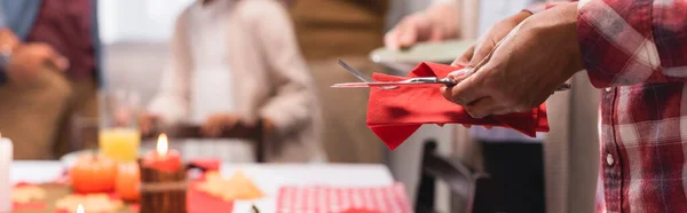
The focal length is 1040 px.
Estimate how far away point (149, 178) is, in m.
1.170
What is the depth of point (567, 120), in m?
1.317
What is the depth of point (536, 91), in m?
0.872
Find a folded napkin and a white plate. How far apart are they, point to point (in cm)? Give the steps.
Folded napkin: pixel (432, 108), depth ≈ 95.2 cm
White plate: pixel (420, 54), depth ≈ 134.0 cm
Offset across the image ≈ 7.1 cm
Depth offset = 134.0 − 95.2 = 38.8 cm
Total distance = √(offset across the image² + depth offset²) = √(7.1² + 38.8²) = 39.4 cm
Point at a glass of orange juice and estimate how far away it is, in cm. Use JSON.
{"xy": [119, 126], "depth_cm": 174.8}
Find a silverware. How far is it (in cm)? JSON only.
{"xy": [413, 80], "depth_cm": 91.8}
